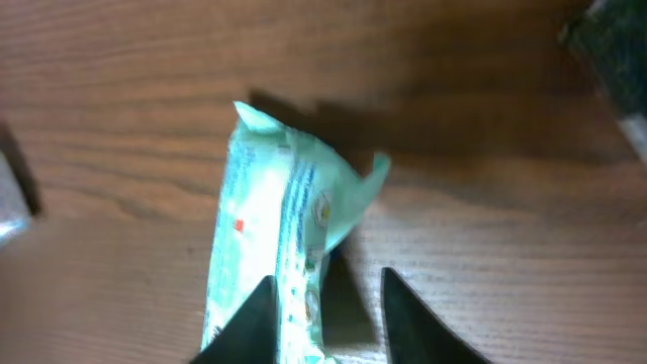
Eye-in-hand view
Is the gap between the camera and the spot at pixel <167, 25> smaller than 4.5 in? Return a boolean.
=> False
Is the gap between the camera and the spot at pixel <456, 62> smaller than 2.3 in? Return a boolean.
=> False
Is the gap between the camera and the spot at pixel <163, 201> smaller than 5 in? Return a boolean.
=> False
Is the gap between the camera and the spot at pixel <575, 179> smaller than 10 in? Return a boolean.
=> True
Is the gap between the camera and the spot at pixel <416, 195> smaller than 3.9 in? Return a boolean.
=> False
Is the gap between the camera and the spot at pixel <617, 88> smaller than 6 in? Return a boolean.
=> True
